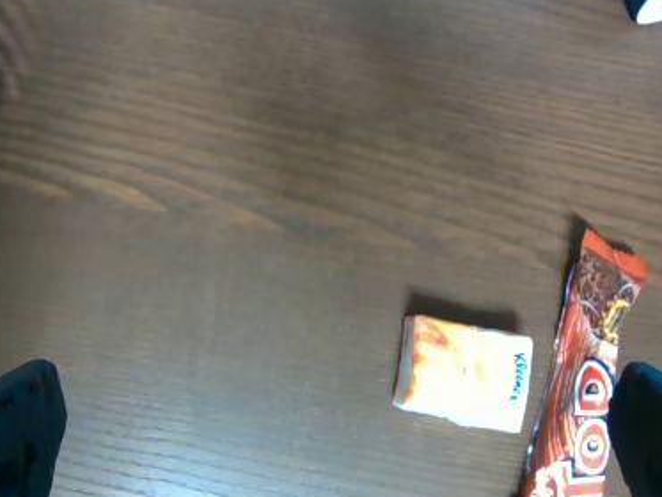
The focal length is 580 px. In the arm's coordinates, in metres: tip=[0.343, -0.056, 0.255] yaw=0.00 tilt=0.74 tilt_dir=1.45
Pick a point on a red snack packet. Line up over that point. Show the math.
Red snack packet: pixel (570, 449)
Spot straight below the gripper: (281, 364)
Error right in the picture ~ 0.167 m
Error up in the picture ~ -0.045 m
Picture right, in the arm's axes = (cos(yaw), sin(yaw)) = (cos(0.00), sin(0.00)) = (1.000, 0.000)
Picture up, in the arm's axes = (-sin(yaw), cos(yaw)) = (0.000, 1.000)
Move = error right * picture right + error up * picture up = 0.167 * (1.000, 0.000) + (-0.045) * (0.000, 1.000) = (0.167, -0.045) m
New position = tip + move = (0.343, -0.056) + (0.167, -0.045) = (0.510, -0.101) m
Distance to move = sqrt(0.167**2 + (-0.045)**2) = 0.173 m
Lined up before moving (within 0.02 m)? 0.173 >= 0.02, so no
